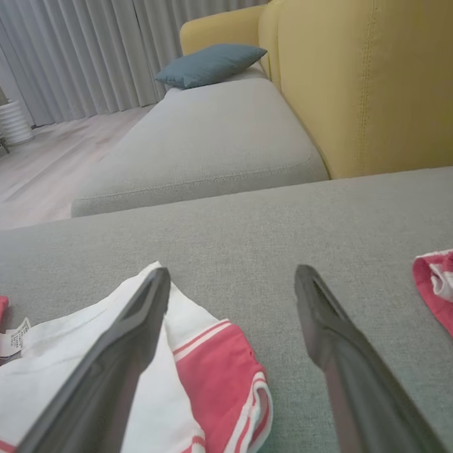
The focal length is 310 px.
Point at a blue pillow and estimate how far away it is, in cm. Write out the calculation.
Location: (206, 67)
Endpoints: (163, 83), (258, 47)
Size in the image = sqrt((258 - 163)^2 + (83 - 47)^2) = 102 px
Actual size ≈ 53.0 cm
Distance = focal length * actual size / size in the image = 310 * 53.0 / 102 = 161.1 cm
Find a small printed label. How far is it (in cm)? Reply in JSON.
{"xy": [11, 338], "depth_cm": 26.4}
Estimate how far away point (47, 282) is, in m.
0.327
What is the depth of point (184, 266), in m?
0.303
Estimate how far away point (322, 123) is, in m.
0.643
